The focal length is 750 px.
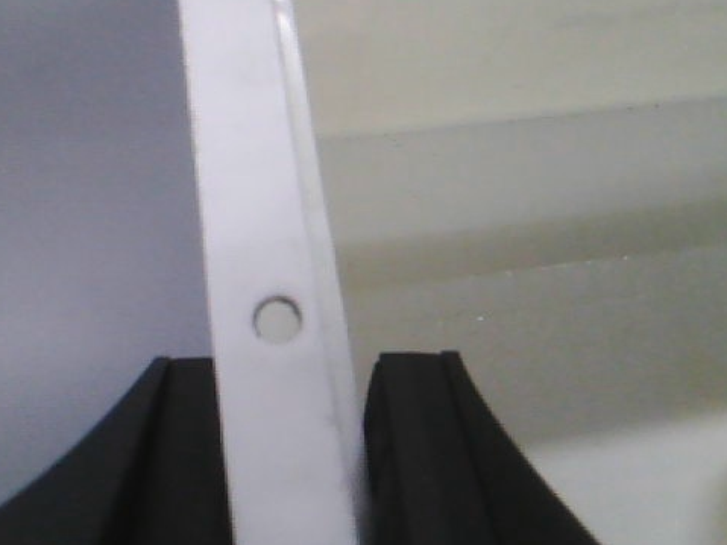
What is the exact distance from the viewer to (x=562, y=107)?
1.117 feet

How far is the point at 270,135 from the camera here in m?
0.098

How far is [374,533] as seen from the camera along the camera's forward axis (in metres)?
0.087

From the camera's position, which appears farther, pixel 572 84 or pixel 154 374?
pixel 572 84

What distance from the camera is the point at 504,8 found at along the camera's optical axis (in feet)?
0.824

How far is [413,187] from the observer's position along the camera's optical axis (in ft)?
1.065

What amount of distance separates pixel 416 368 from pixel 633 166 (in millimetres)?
277

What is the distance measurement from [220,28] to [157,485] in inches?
2.38

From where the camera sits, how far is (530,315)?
0.327 meters

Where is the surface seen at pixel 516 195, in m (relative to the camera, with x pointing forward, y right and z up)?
(0.334, 0.067, 0.034)

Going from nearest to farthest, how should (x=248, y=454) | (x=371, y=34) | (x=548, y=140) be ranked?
(x=248, y=454) < (x=371, y=34) < (x=548, y=140)

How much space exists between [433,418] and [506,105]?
25.9 cm

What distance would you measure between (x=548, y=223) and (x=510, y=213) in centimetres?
1.8

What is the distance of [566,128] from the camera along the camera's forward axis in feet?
1.128

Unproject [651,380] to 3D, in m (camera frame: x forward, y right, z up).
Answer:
(0.328, 0.119, -0.044)

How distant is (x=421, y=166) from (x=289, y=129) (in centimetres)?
23.2

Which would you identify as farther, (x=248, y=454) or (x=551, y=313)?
(x=551, y=313)

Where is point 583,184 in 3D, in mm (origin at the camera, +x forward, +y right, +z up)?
(341, 98, 40)

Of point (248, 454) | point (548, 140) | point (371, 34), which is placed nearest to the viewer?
point (248, 454)

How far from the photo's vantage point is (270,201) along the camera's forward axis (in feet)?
0.310

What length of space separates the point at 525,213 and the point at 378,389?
249 millimetres

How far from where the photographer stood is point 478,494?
0.082 m

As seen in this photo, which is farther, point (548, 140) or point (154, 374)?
point (548, 140)
